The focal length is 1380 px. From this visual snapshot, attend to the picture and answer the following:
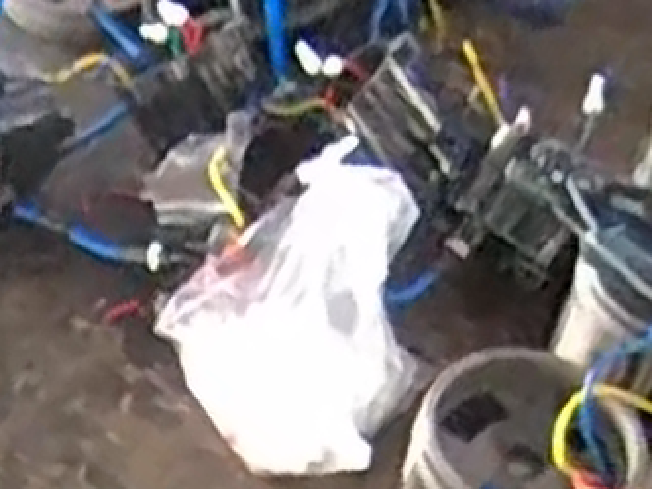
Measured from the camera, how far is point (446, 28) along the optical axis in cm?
106.0

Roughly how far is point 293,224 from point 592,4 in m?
0.446

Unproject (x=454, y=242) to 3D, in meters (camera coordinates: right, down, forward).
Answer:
(0.073, -0.001, 0.808)

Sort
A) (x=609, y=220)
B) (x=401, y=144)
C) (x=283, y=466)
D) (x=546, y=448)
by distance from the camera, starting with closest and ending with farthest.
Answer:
(x=546, y=448), (x=609, y=220), (x=283, y=466), (x=401, y=144)

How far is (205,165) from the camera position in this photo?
77.0 centimetres

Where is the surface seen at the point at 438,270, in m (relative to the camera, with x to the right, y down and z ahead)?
(0.065, 0.015, 0.810)

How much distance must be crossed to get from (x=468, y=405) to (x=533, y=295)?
0.246 metres

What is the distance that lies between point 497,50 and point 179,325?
15.61 inches

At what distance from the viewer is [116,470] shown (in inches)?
28.95

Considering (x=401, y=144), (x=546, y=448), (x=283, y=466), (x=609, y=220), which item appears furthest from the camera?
(x=401, y=144)

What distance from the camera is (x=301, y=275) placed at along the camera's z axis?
0.754m

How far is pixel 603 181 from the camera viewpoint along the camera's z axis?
0.645 metres

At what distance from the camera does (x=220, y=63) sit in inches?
34.63

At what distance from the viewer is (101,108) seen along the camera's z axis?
0.922 metres

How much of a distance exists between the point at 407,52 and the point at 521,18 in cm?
26.3

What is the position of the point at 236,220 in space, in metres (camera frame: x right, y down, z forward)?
(-0.049, -0.013, 0.761)

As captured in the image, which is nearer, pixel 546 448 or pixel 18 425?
pixel 546 448

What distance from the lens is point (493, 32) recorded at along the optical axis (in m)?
1.062

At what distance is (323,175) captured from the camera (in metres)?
0.739

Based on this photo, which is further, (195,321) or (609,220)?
(195,321)

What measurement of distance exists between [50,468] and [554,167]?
12.01 inches

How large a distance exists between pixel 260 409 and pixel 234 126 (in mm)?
161
